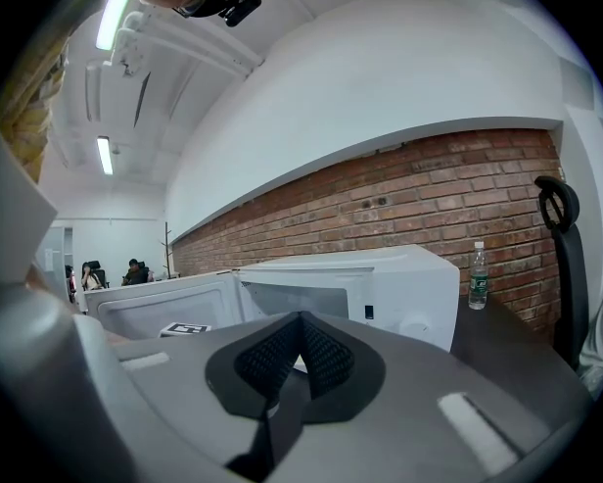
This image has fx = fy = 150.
Is the separation between the microwave located at (382, 285) and the camera under 85 millimetres?
=> No.
